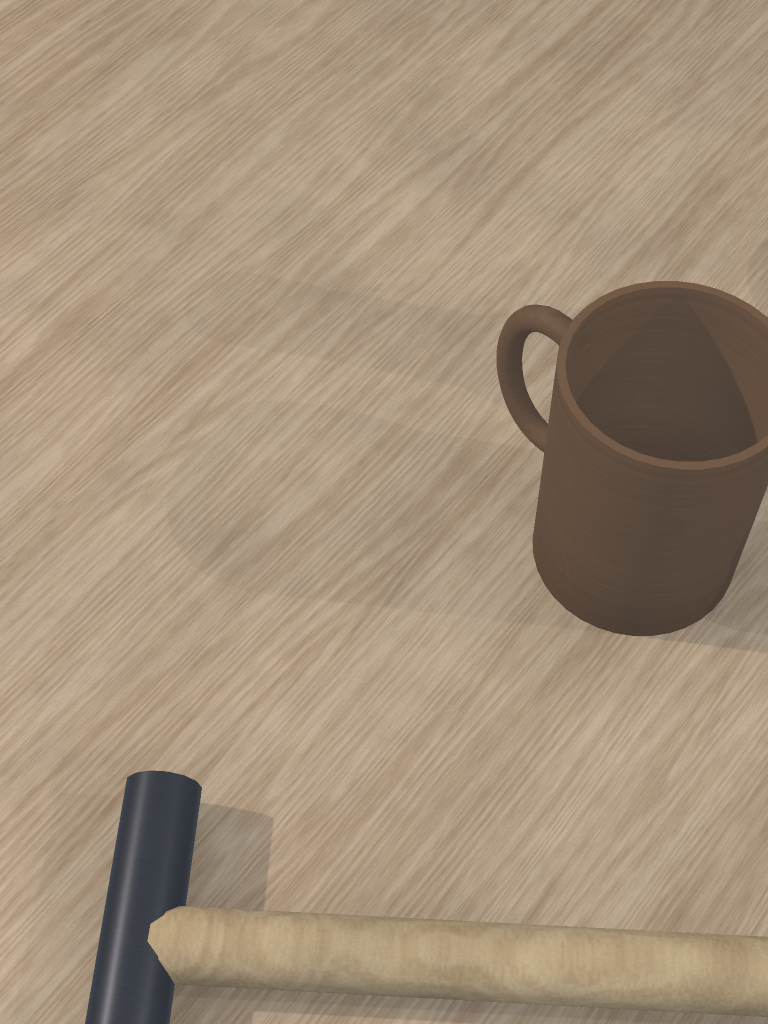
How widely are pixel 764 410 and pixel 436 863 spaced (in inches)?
7.74

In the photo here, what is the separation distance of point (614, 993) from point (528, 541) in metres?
0.183

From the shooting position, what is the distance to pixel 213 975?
1.442ft

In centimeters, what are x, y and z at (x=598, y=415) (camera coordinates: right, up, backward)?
(8.3, 3.7, -53.1)

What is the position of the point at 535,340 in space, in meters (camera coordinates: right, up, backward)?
(0.067, 0.076, -0.608)

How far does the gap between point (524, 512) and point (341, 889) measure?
0.171 metres

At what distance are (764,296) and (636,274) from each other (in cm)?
5.8

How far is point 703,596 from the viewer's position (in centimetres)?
51.1

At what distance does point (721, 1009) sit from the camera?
0.434 m

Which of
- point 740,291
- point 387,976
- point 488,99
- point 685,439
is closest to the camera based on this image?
point 387,976

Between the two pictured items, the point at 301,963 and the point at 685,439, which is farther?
the point at 685,439

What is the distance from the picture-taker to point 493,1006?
45.1 centimetres

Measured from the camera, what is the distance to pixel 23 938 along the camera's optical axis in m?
0.467

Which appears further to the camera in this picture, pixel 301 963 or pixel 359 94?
pixel 359 94

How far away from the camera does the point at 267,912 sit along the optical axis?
45.0cm

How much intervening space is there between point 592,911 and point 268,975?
11.3 cm

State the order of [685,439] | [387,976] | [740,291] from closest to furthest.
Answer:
[387,976] → [685,439] → [740,291]

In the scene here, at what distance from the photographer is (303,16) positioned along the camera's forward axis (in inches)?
28.92

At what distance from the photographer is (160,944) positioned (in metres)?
0.440

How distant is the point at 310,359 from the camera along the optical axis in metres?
0.604

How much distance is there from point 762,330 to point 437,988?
0.243 meters

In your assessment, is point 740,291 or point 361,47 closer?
point 740,291

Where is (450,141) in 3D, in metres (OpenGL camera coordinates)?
(0.033, 0.184, -0.679)
